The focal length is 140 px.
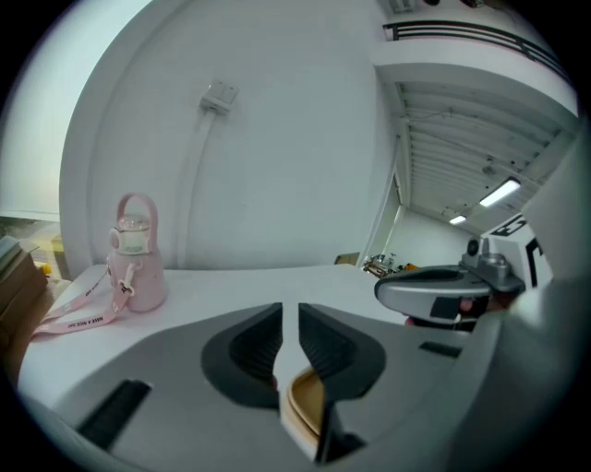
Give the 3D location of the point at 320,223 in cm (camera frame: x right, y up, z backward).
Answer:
(15.7, 7.4, -81.5)

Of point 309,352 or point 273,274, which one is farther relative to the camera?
point 273,274

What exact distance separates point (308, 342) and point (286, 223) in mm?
551

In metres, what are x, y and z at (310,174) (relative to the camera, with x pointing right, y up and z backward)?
(0.076, 0.289, -0.620)

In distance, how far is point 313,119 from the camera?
51.3cm

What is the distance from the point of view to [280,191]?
537mm

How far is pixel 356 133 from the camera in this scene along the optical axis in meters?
0.78

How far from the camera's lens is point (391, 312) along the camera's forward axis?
41.8cm

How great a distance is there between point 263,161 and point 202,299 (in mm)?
455

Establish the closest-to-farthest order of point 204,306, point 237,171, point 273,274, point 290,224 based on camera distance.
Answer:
point 204,306 < point 237,171 < point 273,274 < point 290,224

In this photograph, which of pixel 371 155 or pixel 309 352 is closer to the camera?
pixel 309 352

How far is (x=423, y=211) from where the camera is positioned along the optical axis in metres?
3.92

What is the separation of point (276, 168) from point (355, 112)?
0.76 meters

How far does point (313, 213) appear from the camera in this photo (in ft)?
2.40

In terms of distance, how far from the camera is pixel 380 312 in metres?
0.41

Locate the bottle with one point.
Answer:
[137,262]

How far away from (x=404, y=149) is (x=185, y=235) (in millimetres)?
3102

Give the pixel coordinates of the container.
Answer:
(304, 406)

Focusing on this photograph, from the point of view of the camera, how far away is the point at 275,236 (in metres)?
0.59
